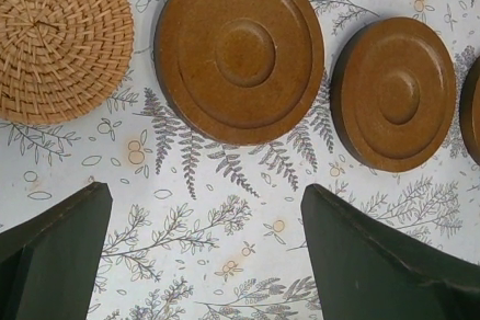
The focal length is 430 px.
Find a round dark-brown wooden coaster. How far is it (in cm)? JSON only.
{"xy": [393, 78], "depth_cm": 30.1}
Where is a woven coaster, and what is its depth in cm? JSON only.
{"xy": [29, 18], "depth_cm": 20.8}
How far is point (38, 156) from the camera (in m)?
0.220
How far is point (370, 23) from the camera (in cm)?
29.6
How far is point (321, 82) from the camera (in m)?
0.272
